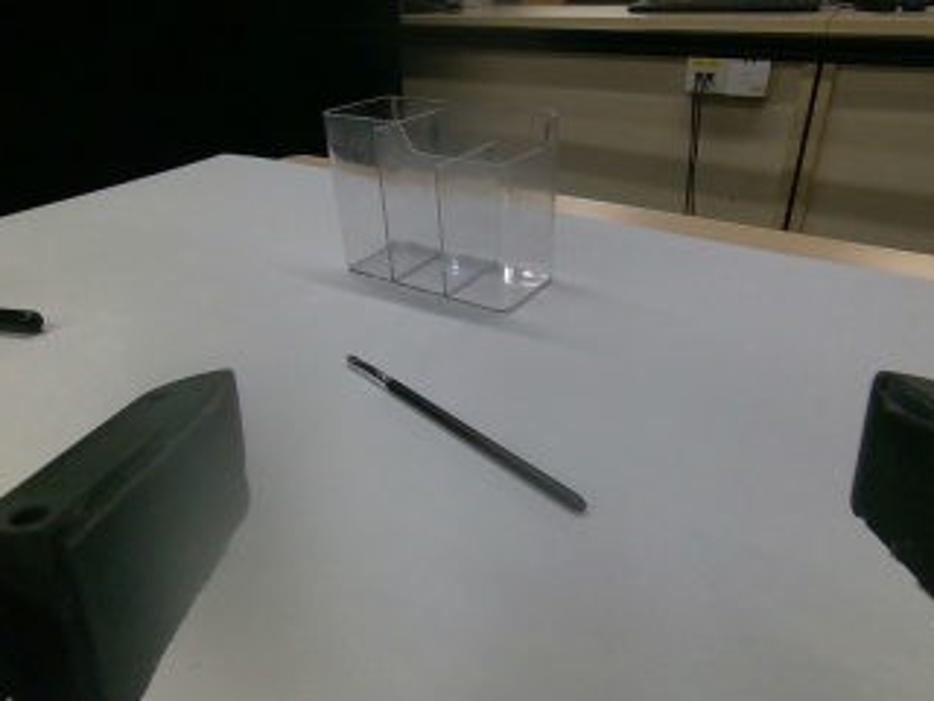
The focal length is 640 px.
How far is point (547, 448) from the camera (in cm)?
25.9
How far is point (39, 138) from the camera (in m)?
0.81
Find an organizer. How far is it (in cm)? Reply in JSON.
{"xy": [439, 165], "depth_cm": 33.2}
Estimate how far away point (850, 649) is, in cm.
17.8
